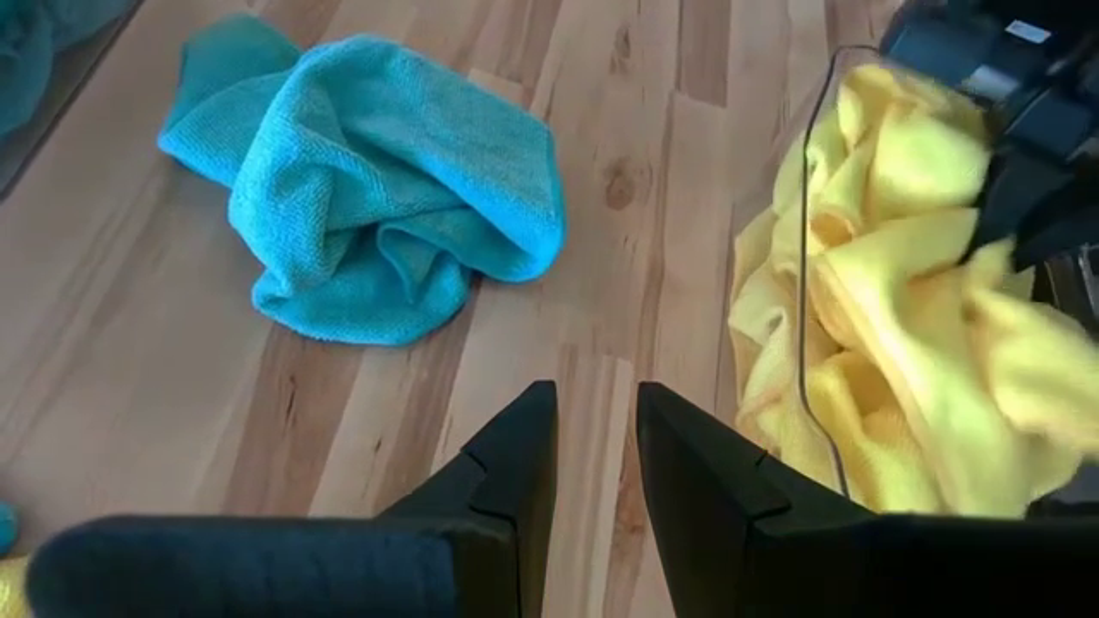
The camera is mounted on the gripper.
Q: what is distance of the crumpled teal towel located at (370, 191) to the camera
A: ~24.2 cm.
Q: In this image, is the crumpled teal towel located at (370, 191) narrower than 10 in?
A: Yes.
